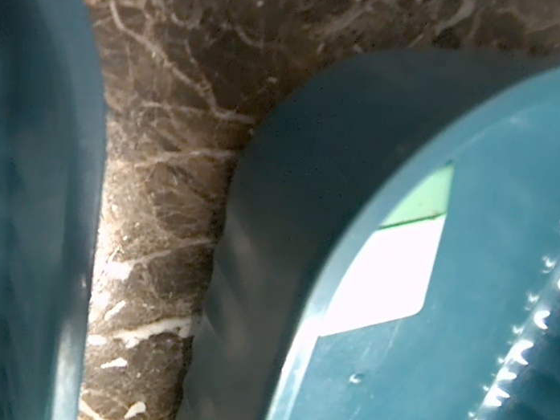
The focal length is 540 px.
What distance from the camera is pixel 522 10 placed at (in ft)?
0.610

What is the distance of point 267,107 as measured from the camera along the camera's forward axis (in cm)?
16.0

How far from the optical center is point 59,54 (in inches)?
2.59

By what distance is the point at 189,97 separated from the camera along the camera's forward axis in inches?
5.82

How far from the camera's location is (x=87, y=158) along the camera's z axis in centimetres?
7.3

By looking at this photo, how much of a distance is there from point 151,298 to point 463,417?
0.152 m

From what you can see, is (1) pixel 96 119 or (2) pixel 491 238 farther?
(2) pixel 491 238

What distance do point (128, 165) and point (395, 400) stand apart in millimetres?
148

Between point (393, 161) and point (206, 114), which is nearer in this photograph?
point (393, 161)

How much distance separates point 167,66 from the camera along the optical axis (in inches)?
5.57

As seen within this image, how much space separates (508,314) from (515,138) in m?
0.069

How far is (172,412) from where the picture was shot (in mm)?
193

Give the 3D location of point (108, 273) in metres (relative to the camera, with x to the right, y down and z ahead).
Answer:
(-0.051, 0.018, 0.158)

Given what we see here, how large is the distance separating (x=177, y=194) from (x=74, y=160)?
3.36 inches

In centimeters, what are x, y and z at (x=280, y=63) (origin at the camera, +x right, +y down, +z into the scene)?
(-0.2, -3.7, 15.7)

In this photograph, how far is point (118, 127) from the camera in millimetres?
141

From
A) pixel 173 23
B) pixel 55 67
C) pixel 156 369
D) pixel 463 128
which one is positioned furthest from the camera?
pixel 156 369

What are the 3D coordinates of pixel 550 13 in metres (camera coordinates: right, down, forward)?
(0.070, -0.051, 0.191)

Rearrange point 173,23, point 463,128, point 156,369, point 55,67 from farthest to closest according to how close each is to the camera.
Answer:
point 156,369, point 173,23, point 463,128, point 55,67

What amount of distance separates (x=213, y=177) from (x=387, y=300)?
0.221 ft

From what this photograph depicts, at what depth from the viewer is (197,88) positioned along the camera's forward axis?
0.148 meters

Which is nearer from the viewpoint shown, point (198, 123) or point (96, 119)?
point (96, 119)
